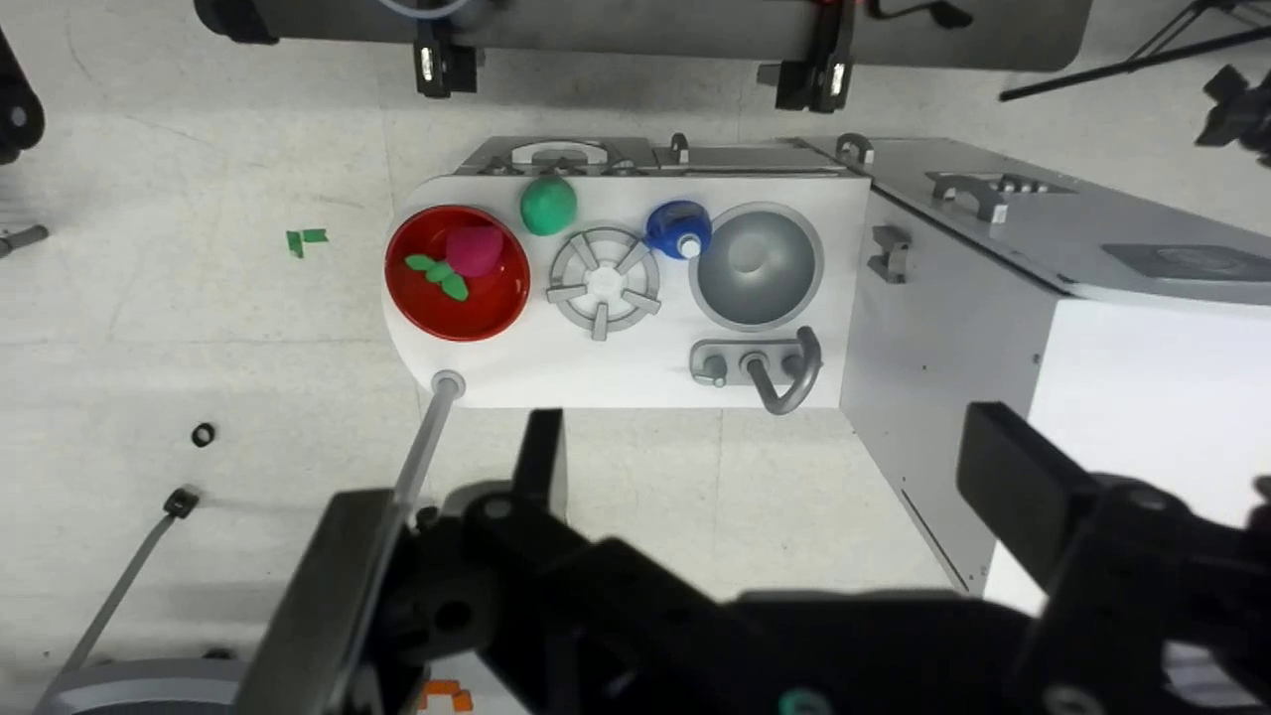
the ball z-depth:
79 cm
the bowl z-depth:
84 cm
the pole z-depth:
84 cm
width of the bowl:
16 cm
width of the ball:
6 cm
